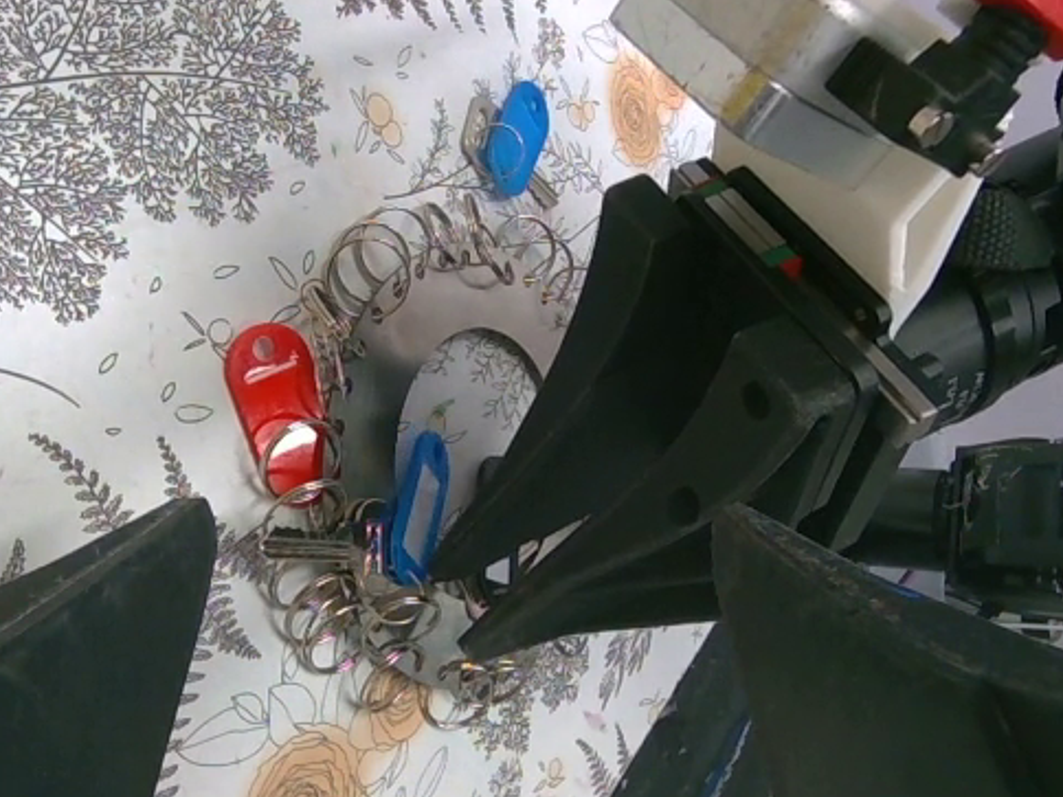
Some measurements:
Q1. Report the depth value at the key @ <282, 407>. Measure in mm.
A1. 216mm

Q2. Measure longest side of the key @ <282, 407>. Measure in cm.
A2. 4.2cm

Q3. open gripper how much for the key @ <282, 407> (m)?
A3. 0.022m

